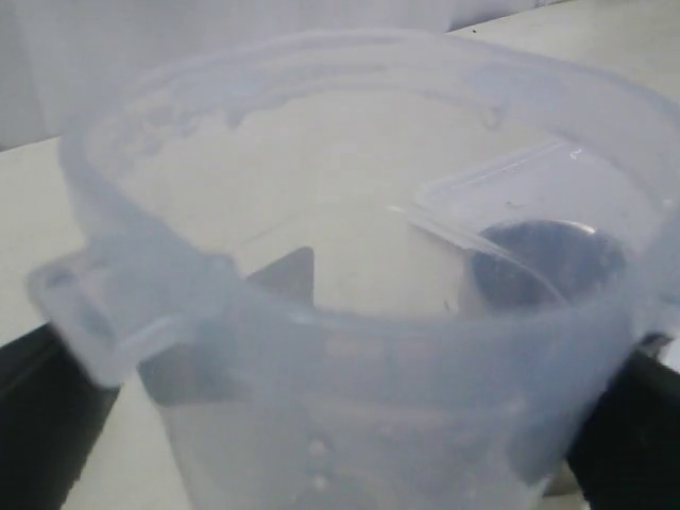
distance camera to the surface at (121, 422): 221 millimetres
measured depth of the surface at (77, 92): 435 millimetres
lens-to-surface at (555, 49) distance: 639 millimetres
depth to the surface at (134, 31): 441 millimetres
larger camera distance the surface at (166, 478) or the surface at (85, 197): The surface at (85, 197)
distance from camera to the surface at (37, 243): 316 millimetres
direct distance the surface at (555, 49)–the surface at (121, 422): 624 millimetres
